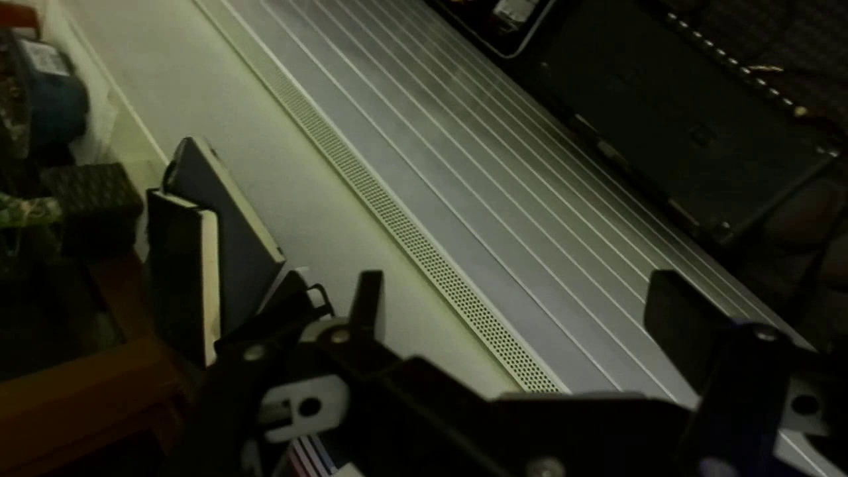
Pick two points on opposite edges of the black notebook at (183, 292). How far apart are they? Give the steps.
Actual size ≈ 14.6 cm
Endpoints: (181, 198), (185, 356)
Apparent size = √((185 − 181)² + (356 − 198)²) = 158 px
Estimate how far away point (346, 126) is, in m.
0.585
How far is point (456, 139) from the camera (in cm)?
72.8
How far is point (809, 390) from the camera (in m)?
0.112
